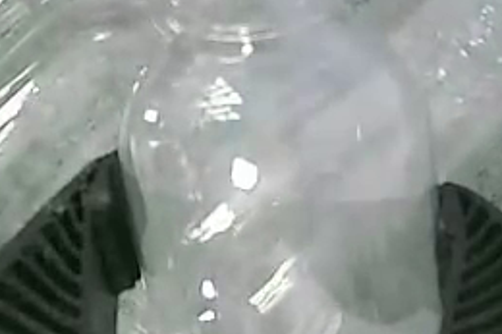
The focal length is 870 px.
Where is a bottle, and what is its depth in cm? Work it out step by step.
Position in the image: (277, 163)
Endpoints: (139, 224), (430, 190)
Apparent size = sqrt((430 - 139)**2 + (224 - 190)**2) = 293 px
True size ~ 4.9 cm
Distance = focal length * true size / apparent size = 870 * 4.9 / 293 = 14.5 cm
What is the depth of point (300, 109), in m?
0.15
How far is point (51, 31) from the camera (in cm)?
19.9
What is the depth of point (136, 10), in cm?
20.0
